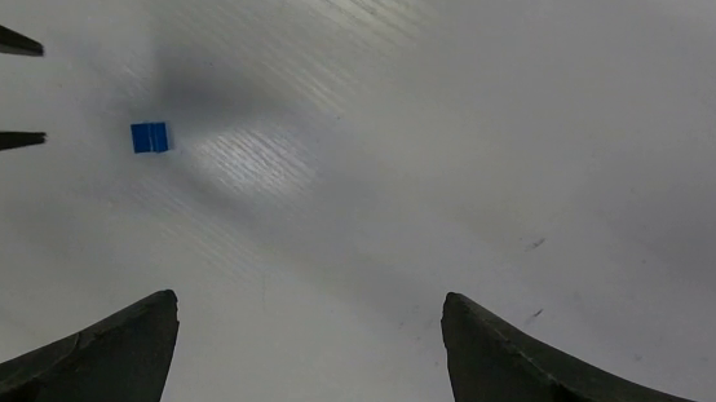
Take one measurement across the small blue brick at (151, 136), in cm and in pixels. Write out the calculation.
Real size ≈ 2.0 cm
Edges: (132, 138), (167, 136)
Size in the image = √((167 − 132)² + (138 − 136)²) = 35 px
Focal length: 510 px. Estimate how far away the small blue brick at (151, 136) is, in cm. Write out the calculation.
Depth = focal length × real size ÷ size in the image = 510 × 2.0 ÷ 35 = 29.1 cm
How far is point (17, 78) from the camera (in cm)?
29.5
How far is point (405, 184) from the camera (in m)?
0.25
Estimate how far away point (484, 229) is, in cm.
24.2
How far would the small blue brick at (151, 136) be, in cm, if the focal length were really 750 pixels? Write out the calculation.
Depth = focal length × real size ÷ size in the image = 750 × 2.0 ÷ 35 = 42.9 cm
